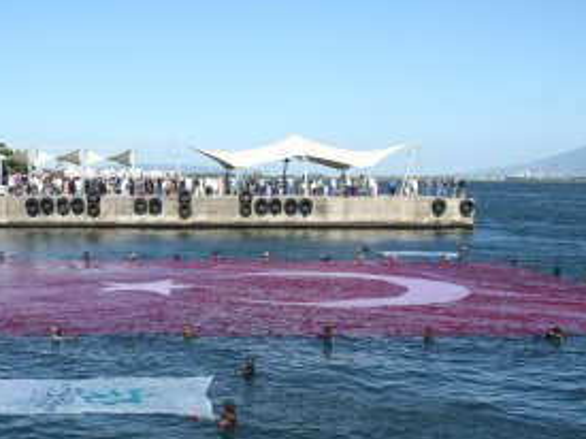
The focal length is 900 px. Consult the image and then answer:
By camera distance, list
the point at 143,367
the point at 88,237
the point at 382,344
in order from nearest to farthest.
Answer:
the point at 143,367
the point at 382,344
the point at 88,237

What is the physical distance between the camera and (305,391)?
27.5 meters

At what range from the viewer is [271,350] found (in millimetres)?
32874

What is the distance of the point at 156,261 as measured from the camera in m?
58.2

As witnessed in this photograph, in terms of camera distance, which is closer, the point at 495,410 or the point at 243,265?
the point at 495,410

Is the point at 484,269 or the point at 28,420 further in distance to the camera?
the point at 484,269

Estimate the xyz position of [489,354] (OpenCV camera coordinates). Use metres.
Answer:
(7.01, 4.90, 33.77)

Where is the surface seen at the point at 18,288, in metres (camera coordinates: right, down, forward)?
(-14.09, 3.58, 45.06)

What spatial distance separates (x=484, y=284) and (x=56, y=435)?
33580mm

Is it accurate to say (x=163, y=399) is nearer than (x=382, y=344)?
Yes

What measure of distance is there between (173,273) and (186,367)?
22764 mm

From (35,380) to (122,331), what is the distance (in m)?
7.88

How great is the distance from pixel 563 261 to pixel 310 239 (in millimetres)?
20351

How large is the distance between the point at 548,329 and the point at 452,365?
869 centimetres

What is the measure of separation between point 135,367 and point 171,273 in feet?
75.1

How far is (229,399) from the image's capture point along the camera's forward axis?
2567cm

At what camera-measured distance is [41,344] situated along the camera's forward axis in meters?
32.2

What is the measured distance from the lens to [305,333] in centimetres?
3621

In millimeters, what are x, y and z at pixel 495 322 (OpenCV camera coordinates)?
(8593, 4440, 40101)

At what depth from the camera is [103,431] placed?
75.7 feet

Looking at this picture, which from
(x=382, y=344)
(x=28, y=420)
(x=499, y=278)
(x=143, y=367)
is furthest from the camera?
(x=499, y=278)

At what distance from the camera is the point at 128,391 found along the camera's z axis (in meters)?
26.3

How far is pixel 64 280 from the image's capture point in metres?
48.3
